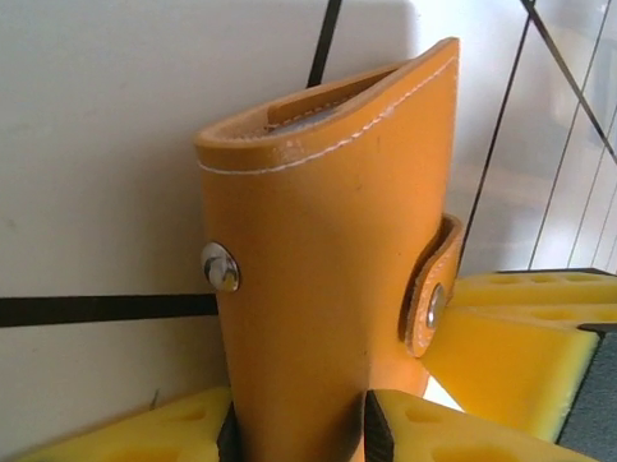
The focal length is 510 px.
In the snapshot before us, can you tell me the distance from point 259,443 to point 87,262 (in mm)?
36

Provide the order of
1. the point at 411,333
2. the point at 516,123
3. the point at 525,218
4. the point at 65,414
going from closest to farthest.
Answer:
the point at 65,414 → the point at 411,333 → the point at 516,123 → the point at 525,218

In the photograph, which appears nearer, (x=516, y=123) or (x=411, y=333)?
(x=411, y=333)

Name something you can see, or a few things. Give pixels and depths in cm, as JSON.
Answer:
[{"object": "card holder", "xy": [328, 263], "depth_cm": 6.8}]

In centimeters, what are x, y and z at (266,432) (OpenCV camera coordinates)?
(-0.6, 2.9, 7.3)

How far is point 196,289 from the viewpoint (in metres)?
0.09

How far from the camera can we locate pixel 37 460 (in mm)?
64

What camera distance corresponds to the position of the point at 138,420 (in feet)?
0.25

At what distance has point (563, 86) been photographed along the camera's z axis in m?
0.22

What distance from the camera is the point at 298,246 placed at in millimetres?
62

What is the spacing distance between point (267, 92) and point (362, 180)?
1.03 inches

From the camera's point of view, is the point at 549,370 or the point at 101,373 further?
the point at 549,370

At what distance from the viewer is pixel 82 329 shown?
2.76 inches

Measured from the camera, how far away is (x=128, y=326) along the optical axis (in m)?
0.08

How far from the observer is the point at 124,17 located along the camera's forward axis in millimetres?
63

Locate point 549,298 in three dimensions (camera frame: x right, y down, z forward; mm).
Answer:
(70, 19, 147)

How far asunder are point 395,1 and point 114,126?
0.07 metres

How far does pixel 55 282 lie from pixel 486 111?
13.8 cm
